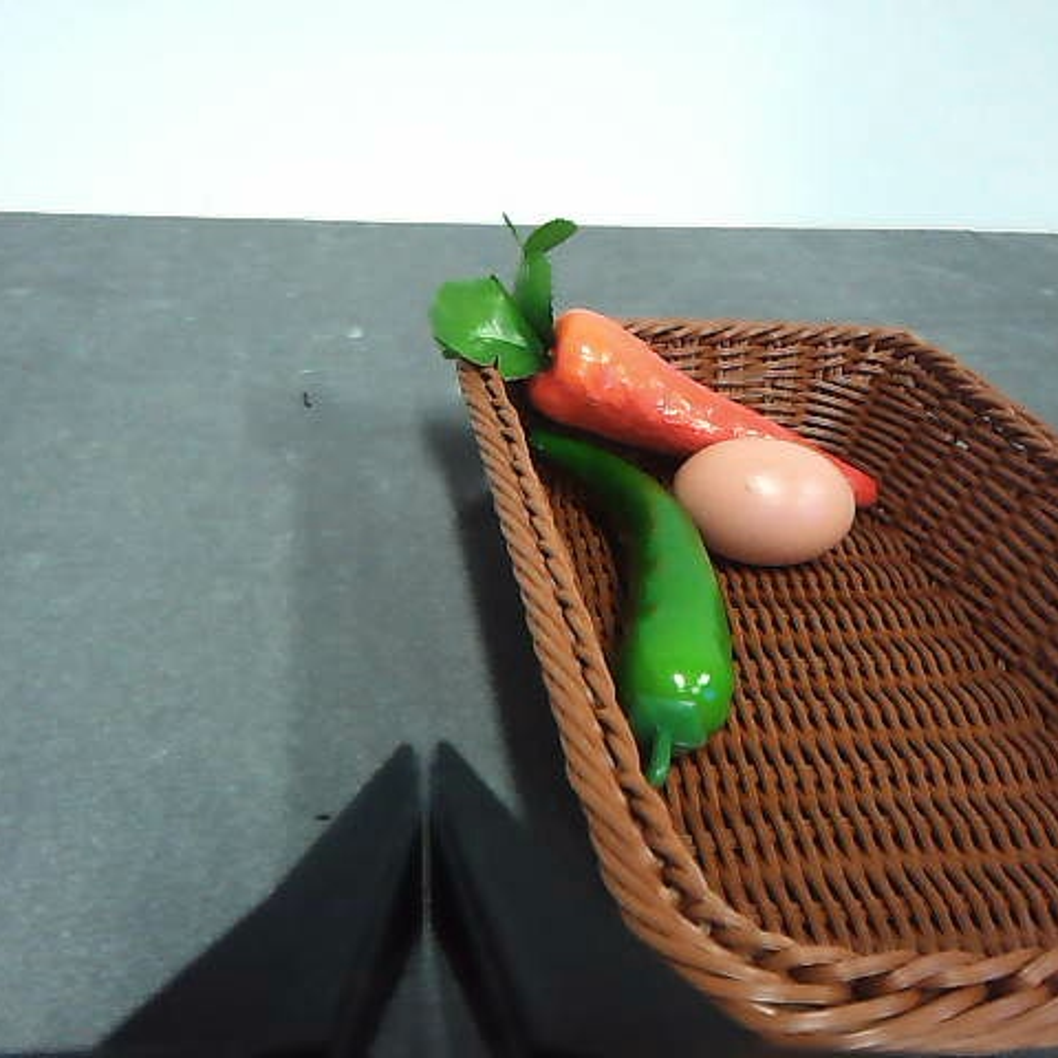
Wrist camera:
object width the pinkish-brown egg at [765, 503]:
59 mm
the red-orange carrot at [677, 402]/the green pepper at [666, 596] closer to camera:
the green pepper
